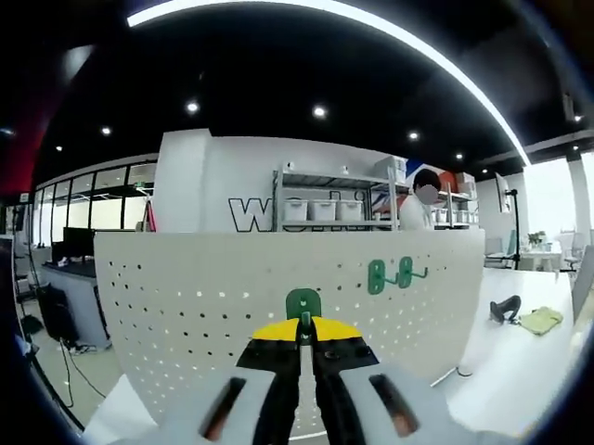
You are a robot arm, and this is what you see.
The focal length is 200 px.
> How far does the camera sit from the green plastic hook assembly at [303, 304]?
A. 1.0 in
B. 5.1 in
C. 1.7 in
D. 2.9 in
B
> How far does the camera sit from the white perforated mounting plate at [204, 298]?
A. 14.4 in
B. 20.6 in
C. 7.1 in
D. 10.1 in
C
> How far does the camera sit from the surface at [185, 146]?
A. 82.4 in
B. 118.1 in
A
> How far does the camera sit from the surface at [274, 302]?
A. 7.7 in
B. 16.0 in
A
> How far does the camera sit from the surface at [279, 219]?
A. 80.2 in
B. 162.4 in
A
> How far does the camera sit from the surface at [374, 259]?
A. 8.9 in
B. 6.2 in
A
